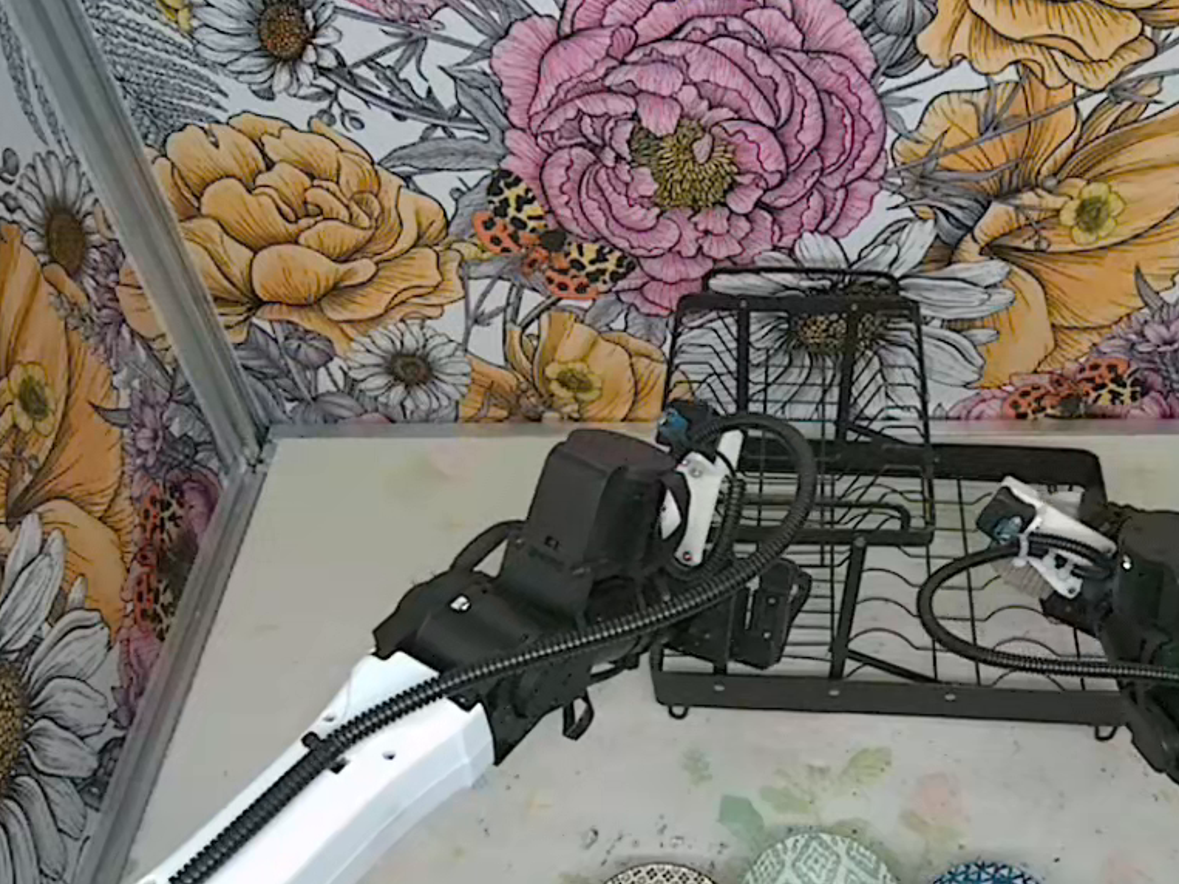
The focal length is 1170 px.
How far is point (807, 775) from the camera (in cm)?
98.2
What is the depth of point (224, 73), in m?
0.976
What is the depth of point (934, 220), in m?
1.088
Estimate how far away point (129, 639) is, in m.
1.059
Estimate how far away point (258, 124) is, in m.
1.004
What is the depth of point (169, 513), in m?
1.135
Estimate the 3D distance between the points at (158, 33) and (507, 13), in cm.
28.4
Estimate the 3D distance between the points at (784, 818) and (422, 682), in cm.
50.2
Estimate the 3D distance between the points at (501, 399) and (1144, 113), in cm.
68.8
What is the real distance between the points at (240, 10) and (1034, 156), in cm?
66.9
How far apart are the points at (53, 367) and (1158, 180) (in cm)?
95.0
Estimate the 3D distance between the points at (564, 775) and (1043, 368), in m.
0.643
